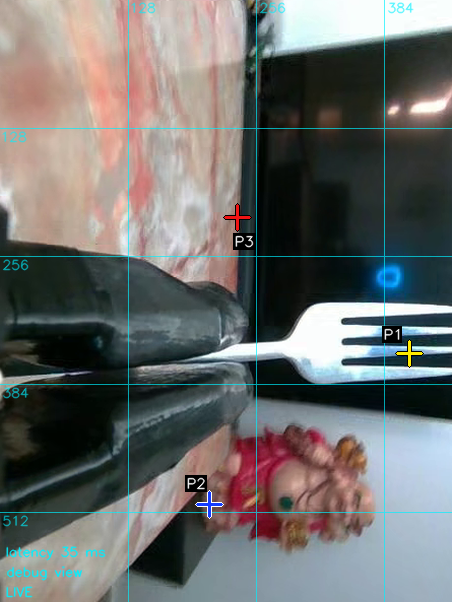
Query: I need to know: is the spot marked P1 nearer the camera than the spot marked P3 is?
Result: yes
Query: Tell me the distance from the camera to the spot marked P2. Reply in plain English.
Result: 111.0 cm, roughly.
